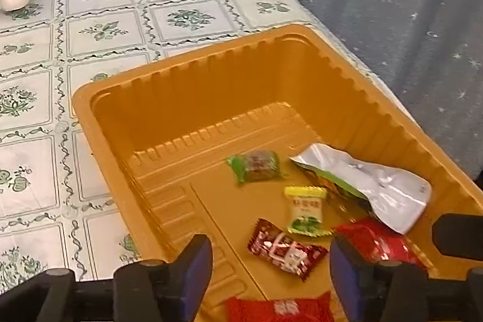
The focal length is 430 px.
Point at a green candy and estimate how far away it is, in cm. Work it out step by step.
Position in the image: (258, 166)
Endpoints: (231, 169), (280, 163)
Size in the image = √((280 − 231)² + (169 − 163)²) = 49 px
Real size ≈ 3.8 cm
Distance = focal length × real size ÷ size in the image = 430 × 3.8 ÷ 49 = 33.3 cm
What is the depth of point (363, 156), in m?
0.342
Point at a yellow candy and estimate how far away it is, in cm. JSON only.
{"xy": [305, 210], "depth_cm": 30.7}
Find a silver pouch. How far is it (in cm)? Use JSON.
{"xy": [369, 181], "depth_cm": 30.0}
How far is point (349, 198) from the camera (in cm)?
31.8
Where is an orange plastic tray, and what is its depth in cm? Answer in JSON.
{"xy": [192, 75], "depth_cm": 33.2}
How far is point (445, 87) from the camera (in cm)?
117.9
